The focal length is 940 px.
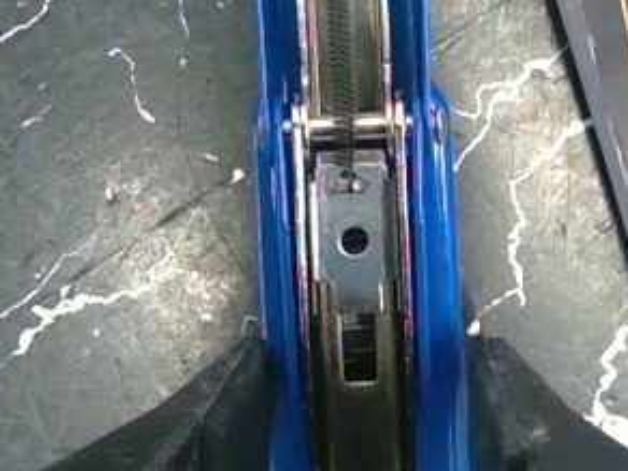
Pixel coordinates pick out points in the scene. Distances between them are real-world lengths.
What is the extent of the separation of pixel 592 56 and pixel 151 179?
0.074 m

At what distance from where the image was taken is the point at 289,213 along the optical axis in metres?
0.137

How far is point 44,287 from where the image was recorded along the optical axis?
0.164 meters

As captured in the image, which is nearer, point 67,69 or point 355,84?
point 355,84

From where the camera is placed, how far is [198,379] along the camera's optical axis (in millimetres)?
125

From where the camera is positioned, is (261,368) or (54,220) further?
(54,220)

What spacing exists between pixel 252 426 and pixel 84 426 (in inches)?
1.79

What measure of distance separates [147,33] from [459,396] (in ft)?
0.252

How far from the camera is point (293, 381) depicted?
14.1 cm

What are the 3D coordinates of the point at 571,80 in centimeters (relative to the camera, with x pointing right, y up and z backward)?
(4.3, 2.6, -15.1)

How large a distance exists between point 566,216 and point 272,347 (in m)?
0.054

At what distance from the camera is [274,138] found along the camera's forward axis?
0.137 metres

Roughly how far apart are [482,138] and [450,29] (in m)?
0.019

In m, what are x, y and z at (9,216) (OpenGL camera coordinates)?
(-0.050, 0.003, -0.162)

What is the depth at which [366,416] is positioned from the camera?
0.454ft

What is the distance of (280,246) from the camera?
14.0cm

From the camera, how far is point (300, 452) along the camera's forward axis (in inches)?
5.59

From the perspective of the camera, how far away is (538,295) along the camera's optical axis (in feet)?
0.515

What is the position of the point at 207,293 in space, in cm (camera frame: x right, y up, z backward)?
(-1.8, -1.0, -16.2)

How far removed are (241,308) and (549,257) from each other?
5.3cm

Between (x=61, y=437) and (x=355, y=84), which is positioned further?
(x=61, y=437)
